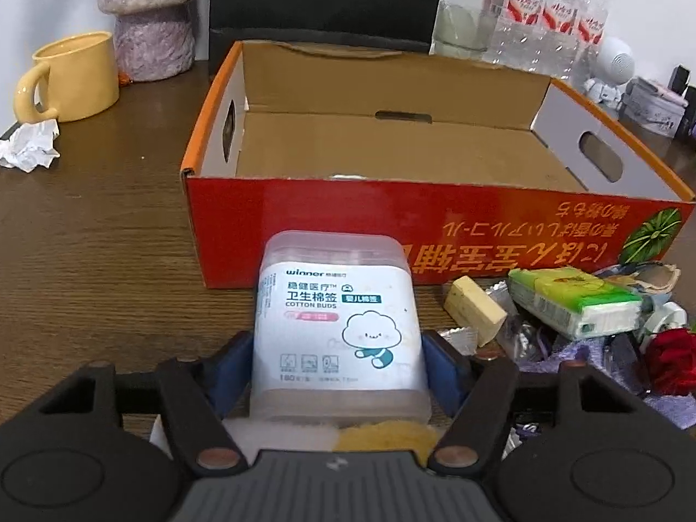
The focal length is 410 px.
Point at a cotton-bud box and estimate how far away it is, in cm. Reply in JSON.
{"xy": [338, 321], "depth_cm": 14.1}
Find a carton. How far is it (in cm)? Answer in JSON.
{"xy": [450, 228], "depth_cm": 19.3}
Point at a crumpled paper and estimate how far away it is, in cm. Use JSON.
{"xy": [11, 149], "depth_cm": 27.4}
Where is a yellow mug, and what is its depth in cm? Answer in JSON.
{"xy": [74, 78], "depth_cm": 32.1}
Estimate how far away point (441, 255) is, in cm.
20.6
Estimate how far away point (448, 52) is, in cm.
48.8
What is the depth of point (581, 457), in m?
0.052
